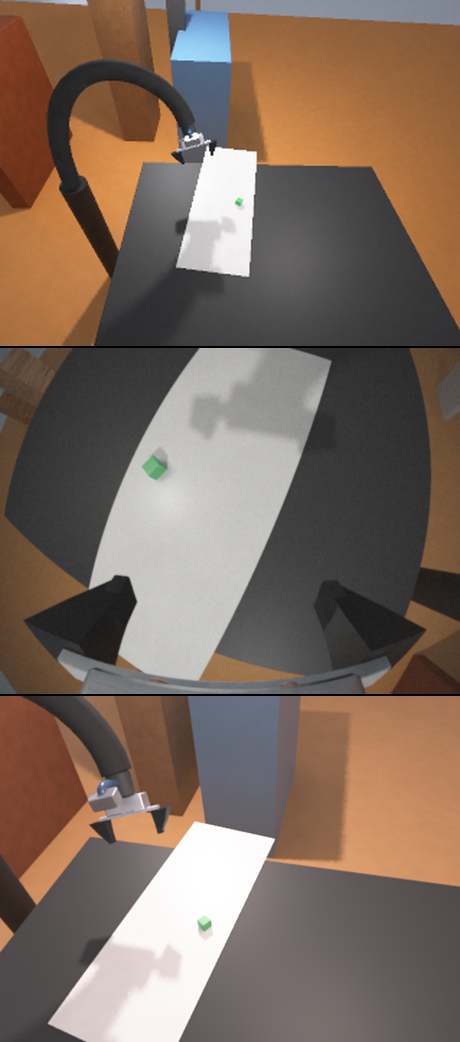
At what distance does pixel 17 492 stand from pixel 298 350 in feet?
2.32

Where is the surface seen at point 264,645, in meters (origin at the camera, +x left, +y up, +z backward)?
(-0.041, -0.148, -0.215)

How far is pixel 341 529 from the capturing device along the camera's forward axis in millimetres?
211

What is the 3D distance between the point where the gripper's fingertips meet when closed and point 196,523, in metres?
0.16

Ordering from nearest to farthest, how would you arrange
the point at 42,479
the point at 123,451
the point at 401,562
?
the point at 401,562 < the point at 123,451 < the point at 42,479

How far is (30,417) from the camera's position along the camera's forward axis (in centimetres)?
131.7

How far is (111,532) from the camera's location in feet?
0.86

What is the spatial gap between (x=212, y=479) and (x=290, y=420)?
12.1 centimetres

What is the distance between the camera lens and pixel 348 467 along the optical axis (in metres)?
0.21

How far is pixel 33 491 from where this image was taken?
32.1 cm

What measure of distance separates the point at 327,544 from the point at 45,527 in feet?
1.58

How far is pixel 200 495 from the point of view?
0.24 meters

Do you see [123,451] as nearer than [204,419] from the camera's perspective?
No

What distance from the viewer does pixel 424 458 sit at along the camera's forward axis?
0.19 metres

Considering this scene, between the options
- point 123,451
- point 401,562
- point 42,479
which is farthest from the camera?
point 42,479

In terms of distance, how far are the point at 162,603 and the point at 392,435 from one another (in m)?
0.38

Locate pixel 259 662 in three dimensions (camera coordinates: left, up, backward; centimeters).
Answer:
(-3.7, -17.3, -21.3)

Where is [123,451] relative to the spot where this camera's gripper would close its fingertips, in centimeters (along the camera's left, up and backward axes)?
(15.7, 13.7, -18.0)

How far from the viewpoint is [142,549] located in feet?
0.82

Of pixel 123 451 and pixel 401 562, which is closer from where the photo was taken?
pixel 401 562

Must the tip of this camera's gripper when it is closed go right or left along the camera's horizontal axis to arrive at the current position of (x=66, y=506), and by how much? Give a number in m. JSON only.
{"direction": "left", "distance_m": 0.287}

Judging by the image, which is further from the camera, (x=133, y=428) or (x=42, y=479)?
(x=42, y=479)

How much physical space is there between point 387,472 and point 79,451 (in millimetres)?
483

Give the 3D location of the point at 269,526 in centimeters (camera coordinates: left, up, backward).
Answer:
(-4.3, -0.6, -22.4)

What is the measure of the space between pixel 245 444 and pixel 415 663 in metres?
1.40

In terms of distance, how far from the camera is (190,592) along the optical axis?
23.4cm
